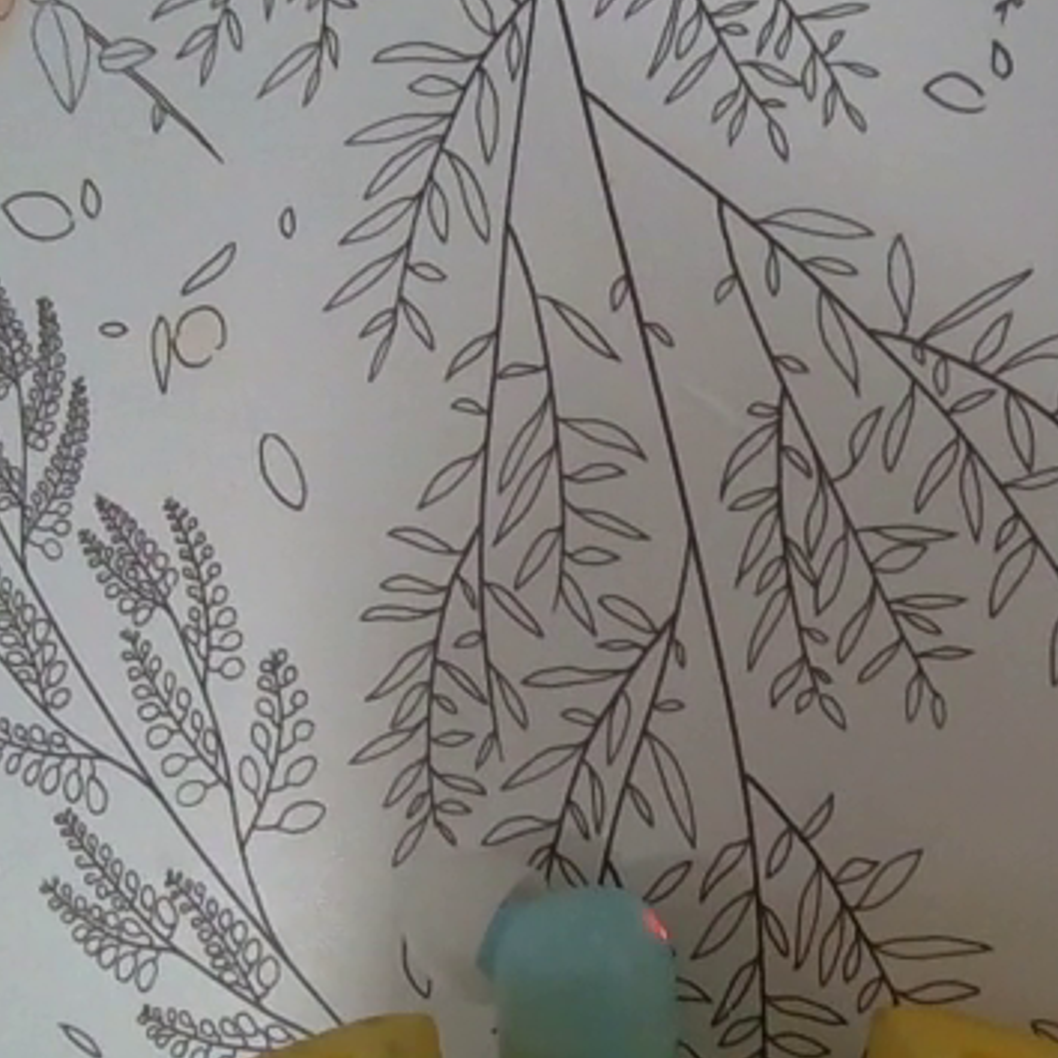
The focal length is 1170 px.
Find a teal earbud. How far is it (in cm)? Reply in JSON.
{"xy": [578, 1020], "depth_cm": 8.9}
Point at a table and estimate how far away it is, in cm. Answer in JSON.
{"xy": [1020, 357], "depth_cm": 9.5}
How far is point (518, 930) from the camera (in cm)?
9.2
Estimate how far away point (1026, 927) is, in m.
0.093
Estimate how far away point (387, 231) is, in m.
0.109
